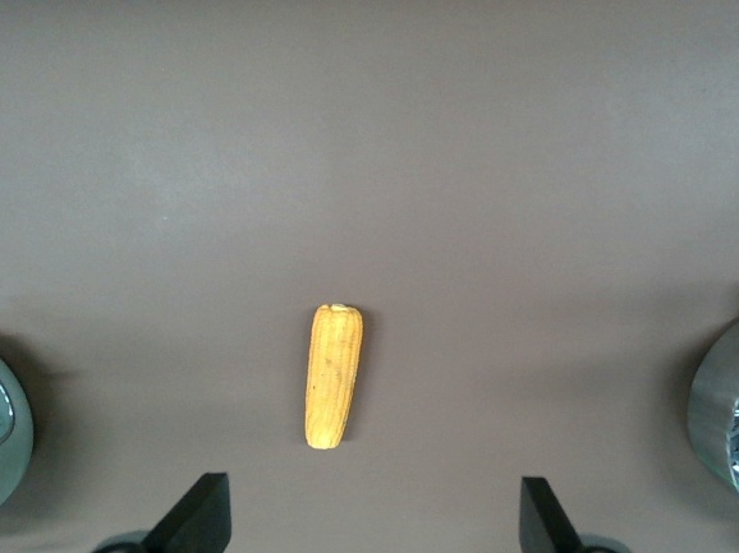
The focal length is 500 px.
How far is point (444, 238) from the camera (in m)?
0.51
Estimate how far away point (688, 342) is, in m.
0.53
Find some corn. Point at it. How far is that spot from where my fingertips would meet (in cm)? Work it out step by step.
Where the fingertips would meet: pixel (379, 488), depth ≈ 16.4 cm
Corn: pixel (336, 322), depth ≈ 49.0 cm
Ahead = object depth - fingertip depth = 49.0 - 16.4 = 32.6 cm
Right of the fingertips ≈ -6.4 cm
Down from the fingertips ≈ -4.6 cm
Total distance = √(ahead² + right² + down²) = √(32.6² + (-6.4)² + (-4.6)²) = 33.5 cm
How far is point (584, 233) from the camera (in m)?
0.51
